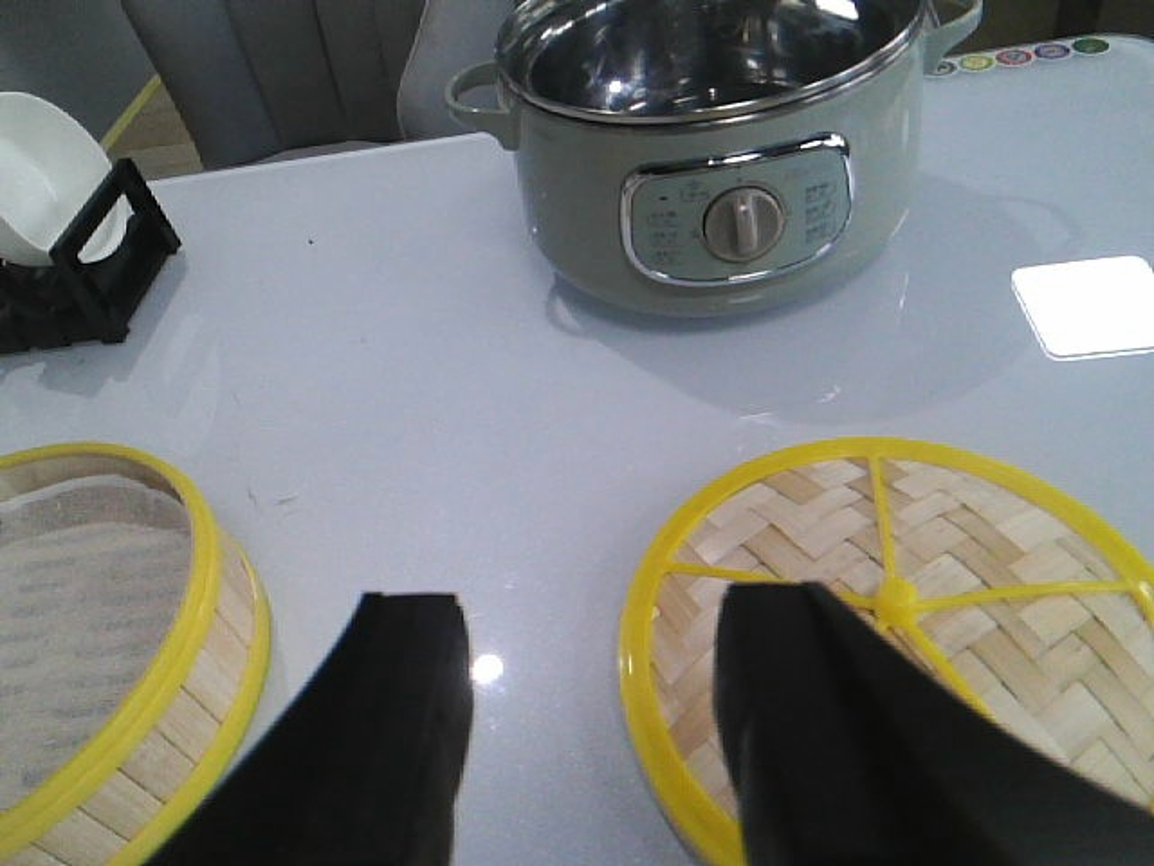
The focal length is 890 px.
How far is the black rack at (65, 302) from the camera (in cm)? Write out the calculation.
True size ≈ 7.6 cm
Edges: (54, 243), (127, 330)
Size in pixels = sqrt((127 - 54)^2 + (330 - 243)^2) = 114 px
Distance = focal length * true size / size in pixels = 890 * 7.6 / 114 = 59.3 cm
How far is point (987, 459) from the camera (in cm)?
41.4
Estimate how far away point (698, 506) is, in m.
0.421
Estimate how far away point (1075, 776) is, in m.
0.066
